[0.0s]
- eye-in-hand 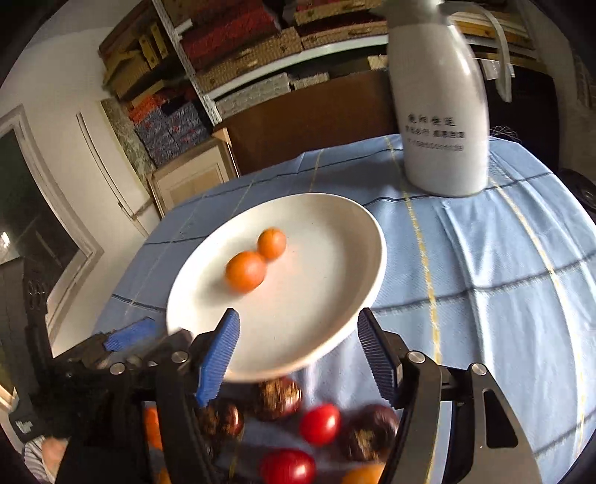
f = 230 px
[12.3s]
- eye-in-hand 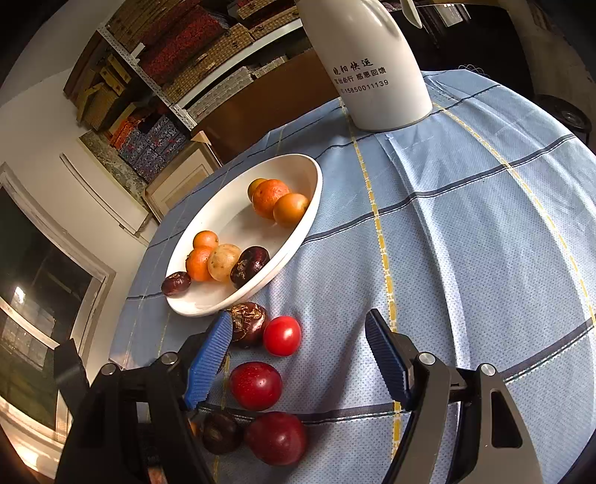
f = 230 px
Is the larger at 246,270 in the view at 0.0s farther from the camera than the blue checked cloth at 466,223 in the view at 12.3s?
yes
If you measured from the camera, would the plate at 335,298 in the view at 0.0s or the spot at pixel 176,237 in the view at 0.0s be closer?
the plate at 335,298 in the view at 0.0s
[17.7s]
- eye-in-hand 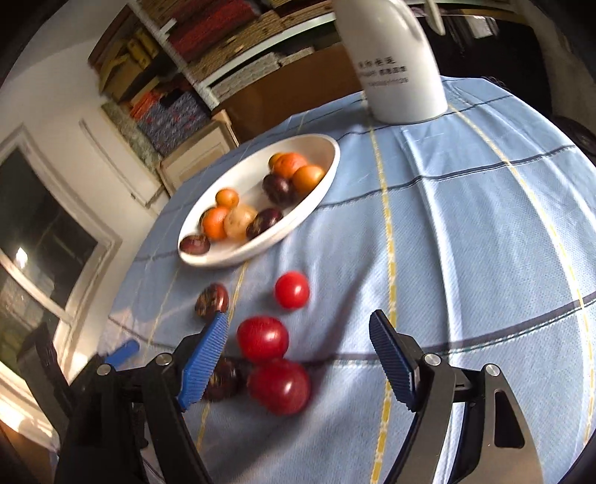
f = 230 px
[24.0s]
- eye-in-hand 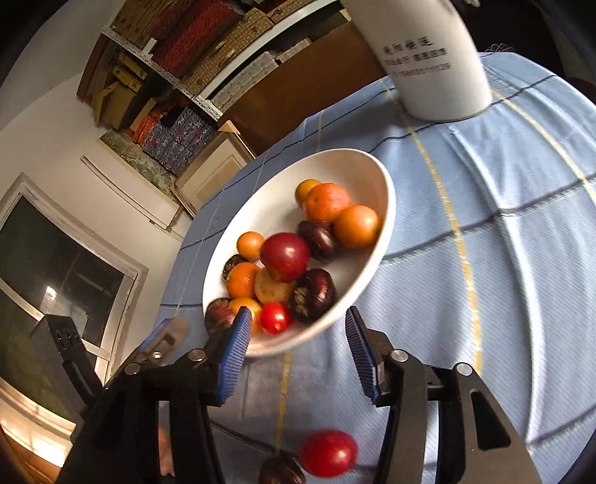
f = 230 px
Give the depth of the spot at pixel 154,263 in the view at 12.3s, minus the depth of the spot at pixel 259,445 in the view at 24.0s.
32.0 centimeters
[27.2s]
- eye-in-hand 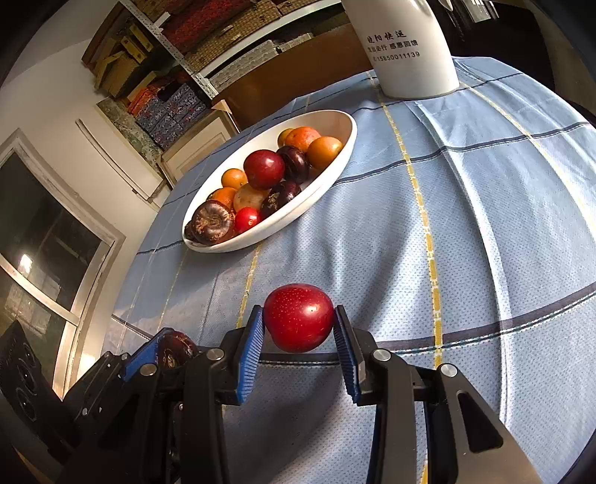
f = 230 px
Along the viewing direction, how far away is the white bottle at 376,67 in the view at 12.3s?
20.8 centimeters
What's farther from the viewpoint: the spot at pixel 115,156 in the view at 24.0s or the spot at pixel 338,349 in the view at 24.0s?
the spot at pixel 115,156 in the view at 24.0s
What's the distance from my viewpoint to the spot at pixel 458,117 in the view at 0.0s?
18.4 centimeters
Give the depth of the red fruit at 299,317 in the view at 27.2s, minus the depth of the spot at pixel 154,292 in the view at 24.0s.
-105.7 centimeters
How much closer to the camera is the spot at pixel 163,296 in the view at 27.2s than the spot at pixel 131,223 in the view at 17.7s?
87.4 centimeters
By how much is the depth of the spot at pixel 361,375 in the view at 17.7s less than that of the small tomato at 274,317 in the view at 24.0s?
5.3 centimeters
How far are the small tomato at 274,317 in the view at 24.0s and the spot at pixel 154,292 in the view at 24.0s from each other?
131.5 centimeters
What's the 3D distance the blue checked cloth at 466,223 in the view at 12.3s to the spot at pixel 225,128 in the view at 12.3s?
119.8 centimeters
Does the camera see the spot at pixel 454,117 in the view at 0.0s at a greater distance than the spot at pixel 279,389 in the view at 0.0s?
yes
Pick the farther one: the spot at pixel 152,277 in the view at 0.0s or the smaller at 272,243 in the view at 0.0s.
the spot at pixel 152,277 in the view at 0.0s
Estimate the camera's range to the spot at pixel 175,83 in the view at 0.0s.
105.4 centimeters
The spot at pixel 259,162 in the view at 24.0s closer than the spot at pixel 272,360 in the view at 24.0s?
no
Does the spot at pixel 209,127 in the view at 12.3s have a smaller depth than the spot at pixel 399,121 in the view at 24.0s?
no
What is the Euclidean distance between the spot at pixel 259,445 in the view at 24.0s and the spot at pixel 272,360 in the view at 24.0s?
9.0 centimeters
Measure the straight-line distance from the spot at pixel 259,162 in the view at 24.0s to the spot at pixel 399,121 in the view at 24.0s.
35.6 centimeters
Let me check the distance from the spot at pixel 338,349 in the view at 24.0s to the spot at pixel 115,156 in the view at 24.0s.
168.0 centimeters
